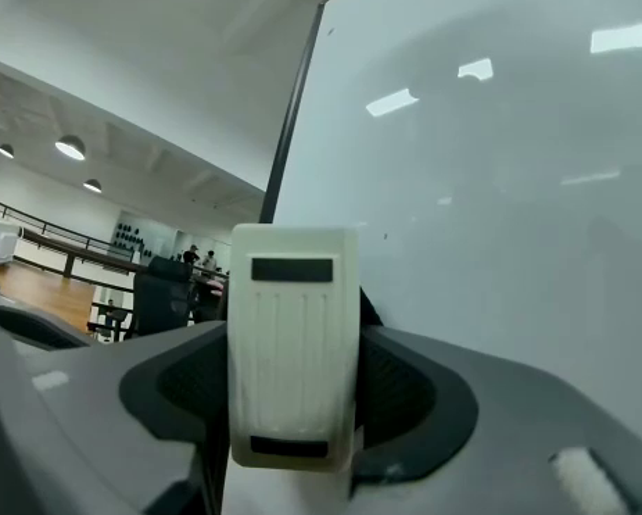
Q1. How far from the camera would you say the spot at pixel 484,195 is? Report lengths in cm. Just the number.
A1. 10

Q2. Would the spot at pixel 315,218 be farther from the viewpoint than the white eraser at 290,343?
A2. yes

Q3. Give me the depth of the spot at pixel 315,243. Report lengths in cm. Just the number.
A3. 8

Q4. In terms of depth, which comes first from the camera: the spot at pixel 275,183 or the spot at pixel 379,201?
A4. spot at pixel 379,201

Q5. The spot at pixel 357,171 vs the spot at pixel 413,131: is the first one nearer the camera?
A5. no

